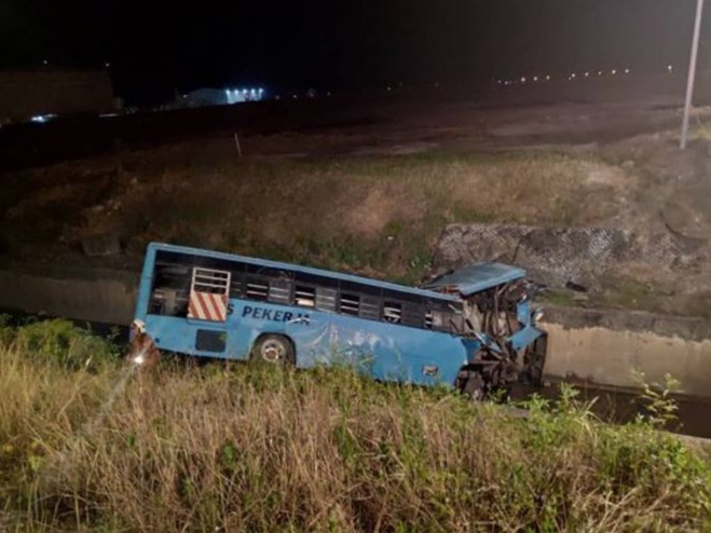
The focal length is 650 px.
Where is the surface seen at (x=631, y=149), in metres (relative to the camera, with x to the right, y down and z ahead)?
(7.89, -3.34, 18.80)

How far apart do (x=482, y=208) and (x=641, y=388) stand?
6119mm

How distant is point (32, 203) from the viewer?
20229 millimetres

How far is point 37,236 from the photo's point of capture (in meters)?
19.2

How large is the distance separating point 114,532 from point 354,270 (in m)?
13.8

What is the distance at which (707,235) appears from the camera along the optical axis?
15.5 metres

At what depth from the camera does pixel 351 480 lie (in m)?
3.57

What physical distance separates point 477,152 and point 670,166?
5.50 meters

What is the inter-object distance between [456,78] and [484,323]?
183ft

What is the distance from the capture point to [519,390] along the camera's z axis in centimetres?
1272

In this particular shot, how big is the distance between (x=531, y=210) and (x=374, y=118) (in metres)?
16.0

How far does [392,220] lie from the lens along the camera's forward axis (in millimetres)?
17903

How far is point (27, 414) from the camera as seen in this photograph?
451 cm

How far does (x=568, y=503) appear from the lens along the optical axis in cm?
335

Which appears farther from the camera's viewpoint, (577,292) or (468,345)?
(577,292)

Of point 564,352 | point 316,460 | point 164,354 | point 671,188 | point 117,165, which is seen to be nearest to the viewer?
point 316,460

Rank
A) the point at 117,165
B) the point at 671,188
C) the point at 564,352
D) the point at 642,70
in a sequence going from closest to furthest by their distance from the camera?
1. the point at 564,352
2. the point at 671,188
3. the point at 117,165
4. the point at 642,70

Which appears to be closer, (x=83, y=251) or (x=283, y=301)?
(x=283, y=301)

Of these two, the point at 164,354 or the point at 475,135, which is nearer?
the point at 164,354

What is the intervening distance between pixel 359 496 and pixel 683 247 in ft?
47.1

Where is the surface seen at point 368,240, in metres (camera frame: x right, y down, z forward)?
(0.35, -0.71, 17.60)

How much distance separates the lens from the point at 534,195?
17.4 metres

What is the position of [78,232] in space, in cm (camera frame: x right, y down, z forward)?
(-812, -100, 1909)
